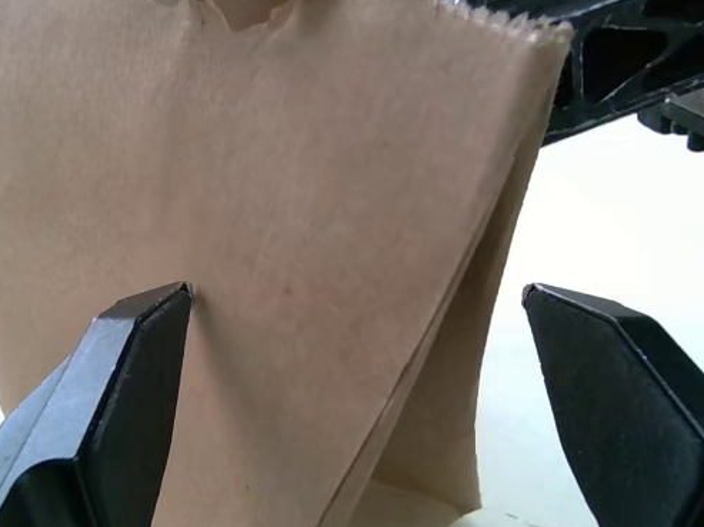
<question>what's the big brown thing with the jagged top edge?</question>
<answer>a paper bag</answer>
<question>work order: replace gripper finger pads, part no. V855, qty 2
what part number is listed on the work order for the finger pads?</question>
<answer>the part number listed is V855.</answer>
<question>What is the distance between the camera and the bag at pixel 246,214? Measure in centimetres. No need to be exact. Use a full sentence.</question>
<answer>The bag at pixel 246,214 has a depth from the camera of 9 cm.</answer>
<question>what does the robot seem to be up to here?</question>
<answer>it looks like it's reaching in to grab or handle a paper bag.</answer>
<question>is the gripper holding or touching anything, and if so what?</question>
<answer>not clearly holding anything, but the left finger is right up against the brown paper</answer>
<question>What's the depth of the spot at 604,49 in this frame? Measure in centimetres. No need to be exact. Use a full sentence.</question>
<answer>The camera sees the spot at 604,49 at a depth of 8 cm.</answer>
